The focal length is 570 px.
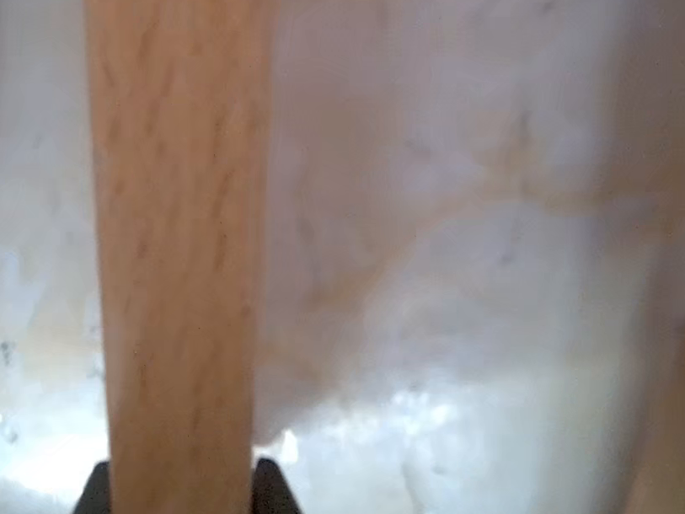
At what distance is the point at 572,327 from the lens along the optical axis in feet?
0.363

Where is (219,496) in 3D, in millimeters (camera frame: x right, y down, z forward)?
(-17, 29, 78)

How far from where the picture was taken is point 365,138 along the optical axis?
0.094 metres

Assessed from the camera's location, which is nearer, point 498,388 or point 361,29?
point 361,29

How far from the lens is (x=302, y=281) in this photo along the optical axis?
10.2 centimetres

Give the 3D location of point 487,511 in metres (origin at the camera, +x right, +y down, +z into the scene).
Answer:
(0.024, 0.042, 0.123)

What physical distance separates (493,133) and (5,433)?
0.339 ft

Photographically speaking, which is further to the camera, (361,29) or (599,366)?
(599,366)

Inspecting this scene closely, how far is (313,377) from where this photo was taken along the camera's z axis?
0.357 feet

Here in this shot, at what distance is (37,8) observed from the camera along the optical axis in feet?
0.254

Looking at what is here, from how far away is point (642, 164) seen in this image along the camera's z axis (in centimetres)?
10.1

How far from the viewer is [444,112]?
0.308 feet

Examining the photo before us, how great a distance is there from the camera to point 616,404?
0.117 m

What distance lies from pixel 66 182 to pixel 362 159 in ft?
0.164

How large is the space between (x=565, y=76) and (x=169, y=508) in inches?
3.16

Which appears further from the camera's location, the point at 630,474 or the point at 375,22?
the point at 630,474

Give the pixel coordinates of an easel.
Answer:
[175, 75]
